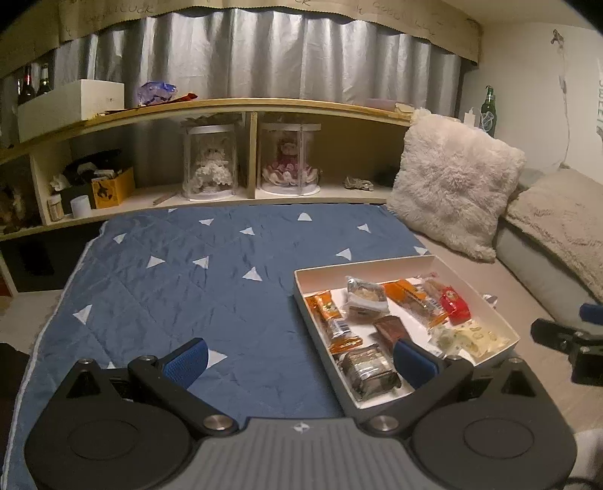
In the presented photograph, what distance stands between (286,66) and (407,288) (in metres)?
0.871

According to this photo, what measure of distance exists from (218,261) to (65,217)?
2.023ft

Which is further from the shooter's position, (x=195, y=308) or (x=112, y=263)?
(x=112, y=263)

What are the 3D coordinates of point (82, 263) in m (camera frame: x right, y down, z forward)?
(-0.471, -0.024, 0.472)

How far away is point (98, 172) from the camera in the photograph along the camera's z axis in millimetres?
649

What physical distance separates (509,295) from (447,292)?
0.842 ft

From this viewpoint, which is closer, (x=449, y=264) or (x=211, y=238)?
(x=211, y=238)

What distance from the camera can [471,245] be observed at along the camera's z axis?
2.138 ft

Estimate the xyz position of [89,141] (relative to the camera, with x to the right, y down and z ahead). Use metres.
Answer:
(-0.783, -0.495, 0.735)

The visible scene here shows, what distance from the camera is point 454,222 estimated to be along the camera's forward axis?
656mm

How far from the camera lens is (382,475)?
4.3 centimetres

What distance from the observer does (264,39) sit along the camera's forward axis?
724mm

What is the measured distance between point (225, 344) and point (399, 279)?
1.179 ft

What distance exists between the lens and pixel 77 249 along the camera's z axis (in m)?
0.689

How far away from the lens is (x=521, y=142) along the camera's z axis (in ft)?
2.553

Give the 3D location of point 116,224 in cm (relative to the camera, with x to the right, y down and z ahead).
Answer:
(-47.4, -12.8, 60.3)

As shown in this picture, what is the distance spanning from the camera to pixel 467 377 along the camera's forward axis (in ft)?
0.255

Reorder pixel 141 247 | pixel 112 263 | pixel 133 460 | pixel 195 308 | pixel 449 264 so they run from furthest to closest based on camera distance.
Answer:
pixel 449 264 > pixel 141 247 > pixel 112 263 > pixel 195 308 > pixel 133 460

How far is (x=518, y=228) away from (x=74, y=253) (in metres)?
1.335

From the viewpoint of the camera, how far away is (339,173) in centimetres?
101.0

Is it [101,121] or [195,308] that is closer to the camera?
[195,308]

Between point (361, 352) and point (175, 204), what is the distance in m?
0.637

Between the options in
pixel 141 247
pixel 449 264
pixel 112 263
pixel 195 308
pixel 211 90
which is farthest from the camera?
pixel 211 90
